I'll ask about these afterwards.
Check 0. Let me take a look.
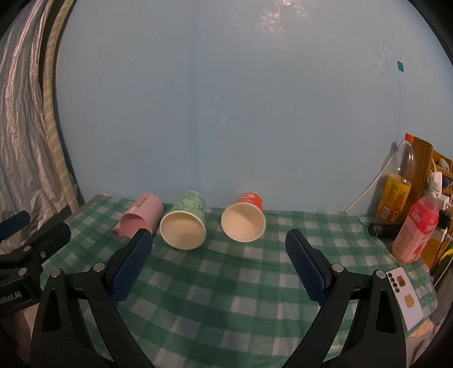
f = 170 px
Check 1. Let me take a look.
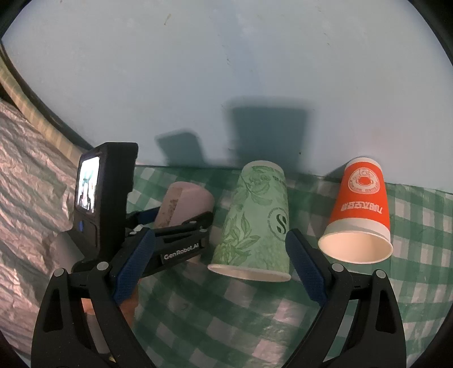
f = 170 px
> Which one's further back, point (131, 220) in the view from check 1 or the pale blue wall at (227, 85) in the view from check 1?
point (131, 220) in the view from check 1
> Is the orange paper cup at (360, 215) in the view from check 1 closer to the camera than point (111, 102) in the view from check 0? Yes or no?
yes
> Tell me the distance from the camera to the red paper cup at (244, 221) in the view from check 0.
roughly 39.2 cm
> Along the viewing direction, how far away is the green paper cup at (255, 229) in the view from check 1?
roughly 14.9 cm
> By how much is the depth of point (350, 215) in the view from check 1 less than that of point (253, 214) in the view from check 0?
23.1 cm
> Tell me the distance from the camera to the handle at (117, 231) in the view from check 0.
roughly 32.1 cm
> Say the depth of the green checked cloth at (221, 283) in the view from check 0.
roughly 24.8 cm
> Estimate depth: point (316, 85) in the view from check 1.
roughly 12.0 cm
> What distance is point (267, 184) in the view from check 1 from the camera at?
roughly 18.2 cm
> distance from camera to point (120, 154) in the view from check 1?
roughly 10.7 cm
